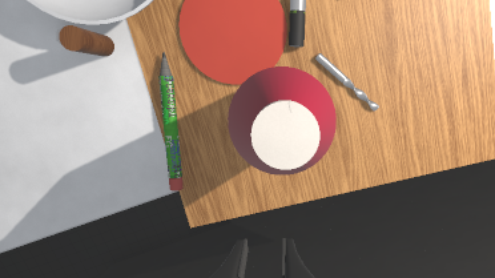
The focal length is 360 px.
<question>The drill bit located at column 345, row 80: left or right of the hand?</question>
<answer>Right, that's it.</answer>
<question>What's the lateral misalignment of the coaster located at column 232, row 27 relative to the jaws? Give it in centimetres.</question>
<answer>4.4 centimetres left.</answer>
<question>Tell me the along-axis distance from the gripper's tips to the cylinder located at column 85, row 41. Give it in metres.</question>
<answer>Something like 0.207 metres.</answer>
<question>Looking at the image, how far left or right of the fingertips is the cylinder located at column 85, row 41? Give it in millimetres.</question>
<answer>Best guess: 150 millimetres left.</answer>
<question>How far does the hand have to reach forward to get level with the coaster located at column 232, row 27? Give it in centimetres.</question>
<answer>About 26.1 centimetres.</answer>
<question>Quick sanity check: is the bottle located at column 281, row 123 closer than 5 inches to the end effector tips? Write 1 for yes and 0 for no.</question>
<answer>1</answer>
